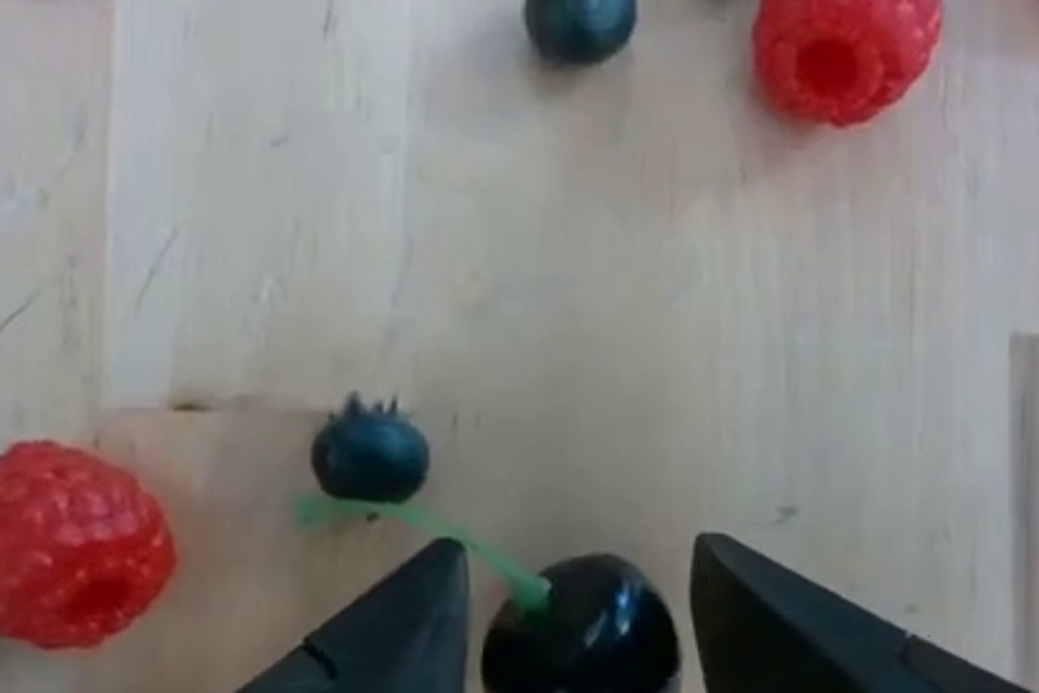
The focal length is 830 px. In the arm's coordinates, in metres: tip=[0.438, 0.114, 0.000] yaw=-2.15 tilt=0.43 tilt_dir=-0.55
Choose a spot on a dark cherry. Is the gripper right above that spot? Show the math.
Dark cherry: at (580, 653)
Going straight down, the gripper lands at: (599, 584)
Error right in the image: about -0.003 m
Error up in the image: about -0.007 m
Image right, in the arm's axes = (cos(yaw), sin(yaw)) = (cos(-2.15), sin(-2.15)) = (-0.547, -0.837)
Image up, in the arm's axes = (-sin(yaw), cos(yaw)) = (0.837, -0.547)
Move = error right * image right + error up * image up = -0.003 * (-0.547, -0.837) + (-0.007) * (0.837, -0.547) = (-0.004, 0.006) m
New position = tip + move = (0.438, 0.114) + (-0.004, 0.006) = (0.434, 0.120) m
Length of the move = sqrt((-0.004)^2 + 0.006^2) = 0.007 m
Lined up (within 0.02 m)? 0.007 < 0.02, so yes
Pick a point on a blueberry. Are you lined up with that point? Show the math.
Blueberry: at (367, 451)
Going straight down, the gripper lands at: (599, 584)
Error right in the image: about -0.030 m
Error up in the image: about 0.017 m
Image right, in the arm's axes = (cos(yaw), sin(yaw)) = (cos(-2.15), sin(-2.15)) = (-0.547, -0.837)
Image up, in the arm's axes = (-sin(yaw), cos(yaw)) = (0.837, -0.547)
Move = error right * image right + error up * image up = -0.030 * (-0.547, -0.837) + 0.017 * (0.837, -0.547) = (0.031, 0.016) m
New position = tip + move = (0.438, 0.114) + (0.031, 0.016) = (0.469, 0.130) m
Length of the move = sqrt(0.031^2 + 0.016^2) = 0.035 m
Lined up (within 0.02 m)? 0.035 >= 0.02, so no
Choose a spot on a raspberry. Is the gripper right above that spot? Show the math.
Raspberry: at (72, 545)
Going straight down, the gripper lands at: (599, 584)
Error right in the image: about -0.063 m
Error up in the image: about 0.005 m
Image right, in the arm's axes = (cos(yaw), sin(yaw)) = (cos(-2.15), sin(-2.15)) = (-0.547, -0.837)
Image up, in the arm's axes = (-sin(yaw), cos(yaw)) = (0.837, -0.547)
Move = error right * image right + error up * image up = -0.063 * (-0.547, -0.837) + 0.005 * (0.837, -0.547) = (0.039, 0.050) m
New position = tip + move = (0.438, 0.114) + (0.039, 0.050) = (0.477, 0.164) m
Length of the move = sqrt(0.039^2 + 0.050^2) = 0.063 m
Lined up (within 0.02 m)? 0.063 >= 0.02, so no
